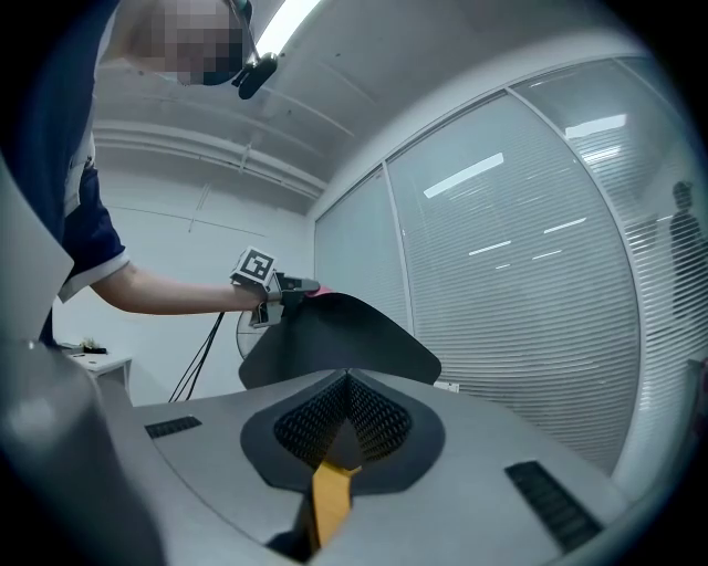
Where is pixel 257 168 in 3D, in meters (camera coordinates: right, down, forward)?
(-0.958, -1.213, 1.327)

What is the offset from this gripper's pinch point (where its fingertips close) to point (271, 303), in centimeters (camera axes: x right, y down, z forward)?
(-16.2, -2.4, 22.0)

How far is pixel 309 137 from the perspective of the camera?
1645 mm

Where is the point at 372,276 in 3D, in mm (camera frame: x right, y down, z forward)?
(128, -83, 1102)

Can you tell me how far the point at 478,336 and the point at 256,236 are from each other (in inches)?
77.61

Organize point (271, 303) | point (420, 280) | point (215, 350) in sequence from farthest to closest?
point (215, 350) > point (420, 280) > point (271, 303)

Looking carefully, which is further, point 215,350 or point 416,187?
point 215,350

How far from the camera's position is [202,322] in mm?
1123

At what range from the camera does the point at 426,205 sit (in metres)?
0.842

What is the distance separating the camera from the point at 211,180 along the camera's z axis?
1.303 metres

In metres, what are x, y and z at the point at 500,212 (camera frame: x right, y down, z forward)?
(0.646, -0.336, 0.554)

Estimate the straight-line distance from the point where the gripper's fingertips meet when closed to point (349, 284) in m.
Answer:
1.164

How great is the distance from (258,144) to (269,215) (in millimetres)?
970

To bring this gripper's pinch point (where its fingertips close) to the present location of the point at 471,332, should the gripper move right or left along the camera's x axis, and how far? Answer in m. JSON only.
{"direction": "right", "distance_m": 0.519}

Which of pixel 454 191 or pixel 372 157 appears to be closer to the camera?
pixel 454 191

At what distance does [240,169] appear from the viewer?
125.1 cm

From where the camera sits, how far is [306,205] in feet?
6.736

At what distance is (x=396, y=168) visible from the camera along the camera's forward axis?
1.018m

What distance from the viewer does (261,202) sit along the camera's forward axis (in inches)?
65.47

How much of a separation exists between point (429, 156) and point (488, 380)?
124.6cm

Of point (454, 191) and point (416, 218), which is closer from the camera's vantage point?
point (454, 191)

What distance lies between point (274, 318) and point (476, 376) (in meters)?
0.793

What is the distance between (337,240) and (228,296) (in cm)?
124.4

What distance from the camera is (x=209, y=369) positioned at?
1.069m

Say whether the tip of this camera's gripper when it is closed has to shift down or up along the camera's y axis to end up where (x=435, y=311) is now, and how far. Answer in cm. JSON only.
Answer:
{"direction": "down", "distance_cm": 5.3}

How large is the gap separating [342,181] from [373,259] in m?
0.976

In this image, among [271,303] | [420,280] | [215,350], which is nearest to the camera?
[271,303]
